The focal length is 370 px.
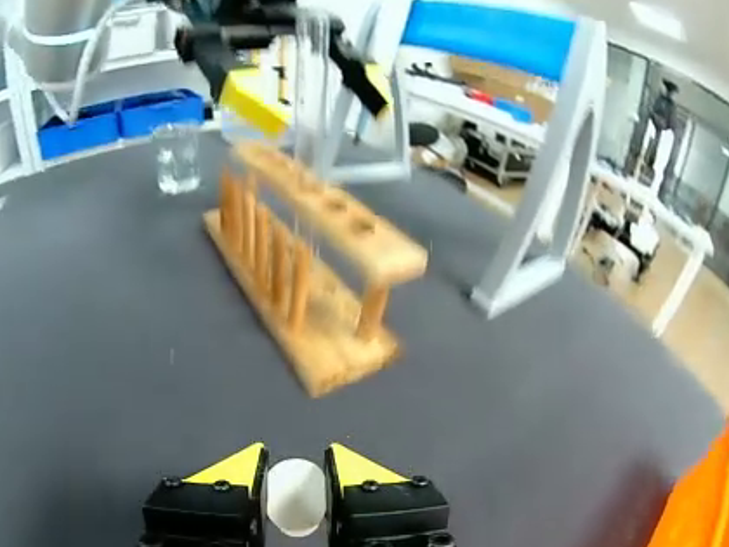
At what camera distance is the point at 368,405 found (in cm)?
21.9

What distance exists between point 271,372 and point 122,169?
49.9cm

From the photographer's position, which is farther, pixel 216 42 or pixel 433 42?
pixel 433 42

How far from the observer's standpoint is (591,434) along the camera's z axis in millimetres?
220

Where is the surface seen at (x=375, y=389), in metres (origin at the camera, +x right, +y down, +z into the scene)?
(0.009, 0.075, 0.229)

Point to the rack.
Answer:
(309,275)

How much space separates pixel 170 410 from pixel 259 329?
9.0cm

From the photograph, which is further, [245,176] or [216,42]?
[245,176]

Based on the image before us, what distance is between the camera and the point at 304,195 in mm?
249

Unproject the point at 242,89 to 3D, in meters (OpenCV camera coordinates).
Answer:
(-0.060, -0.100, 0.171)

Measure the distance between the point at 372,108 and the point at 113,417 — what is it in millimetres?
271

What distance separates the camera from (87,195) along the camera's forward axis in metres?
0.410

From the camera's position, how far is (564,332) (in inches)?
12.34

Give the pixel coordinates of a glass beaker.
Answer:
(179, 158)

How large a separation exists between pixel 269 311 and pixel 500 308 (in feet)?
0.666

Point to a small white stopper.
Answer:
(295,495)

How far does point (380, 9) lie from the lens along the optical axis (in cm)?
34.0

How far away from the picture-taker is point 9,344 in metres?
0.187

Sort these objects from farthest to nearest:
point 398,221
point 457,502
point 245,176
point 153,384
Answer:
point 245,176 → point 398,221 → point 153,384 → point 457,502

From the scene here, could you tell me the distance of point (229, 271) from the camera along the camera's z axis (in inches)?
12.08
